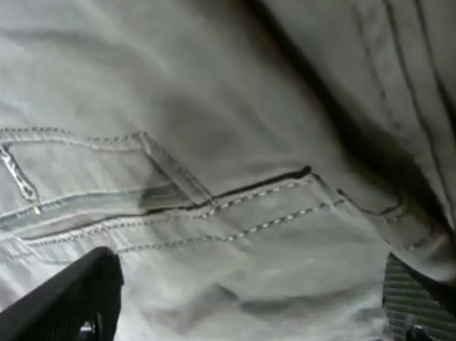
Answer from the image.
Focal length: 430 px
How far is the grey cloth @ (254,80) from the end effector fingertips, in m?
0.043 m
